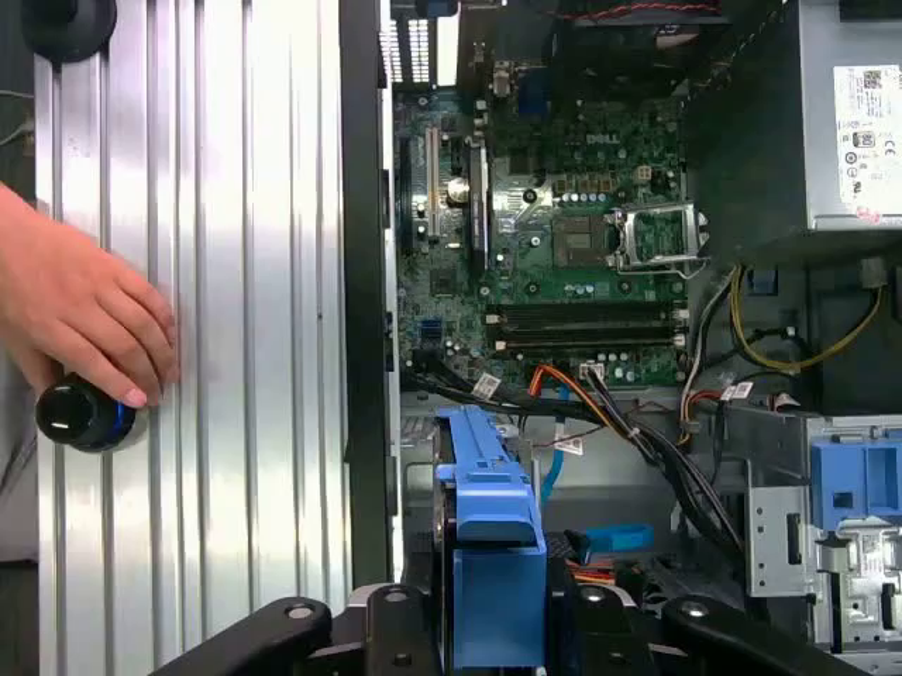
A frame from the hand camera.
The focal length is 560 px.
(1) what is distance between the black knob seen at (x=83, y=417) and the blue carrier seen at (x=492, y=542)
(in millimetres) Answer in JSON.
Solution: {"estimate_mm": 397}
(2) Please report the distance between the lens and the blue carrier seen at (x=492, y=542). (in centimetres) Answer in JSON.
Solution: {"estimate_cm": 12}
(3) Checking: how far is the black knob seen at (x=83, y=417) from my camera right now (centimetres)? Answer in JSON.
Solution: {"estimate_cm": 41}
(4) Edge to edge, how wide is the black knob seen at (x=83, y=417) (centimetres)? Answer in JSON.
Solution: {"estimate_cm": 4}
